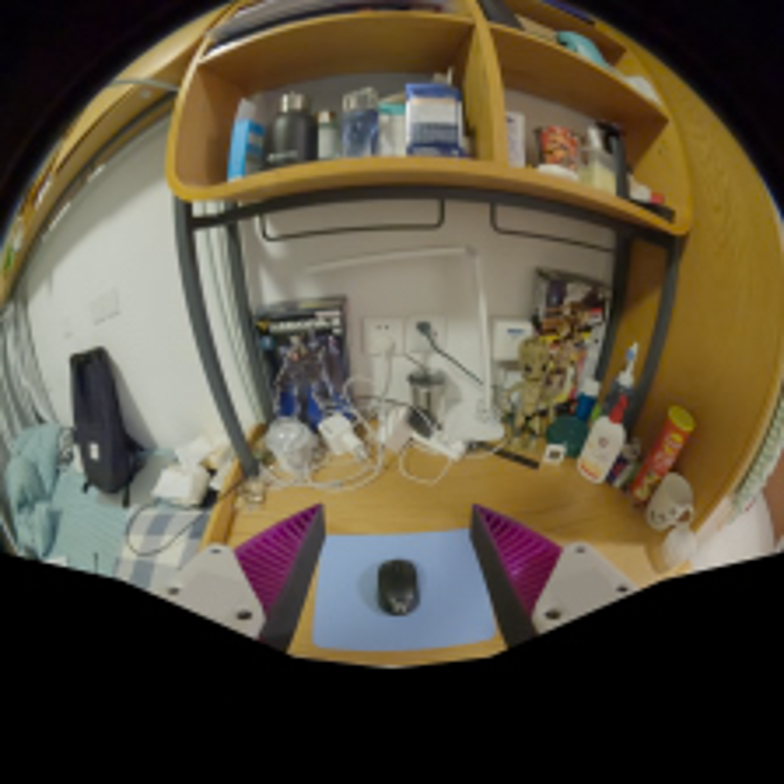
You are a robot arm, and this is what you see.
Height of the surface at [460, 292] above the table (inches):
11.8
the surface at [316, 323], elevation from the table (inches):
10.8
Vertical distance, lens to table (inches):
18.7
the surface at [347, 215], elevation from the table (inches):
18.7
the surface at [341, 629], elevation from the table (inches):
0.0
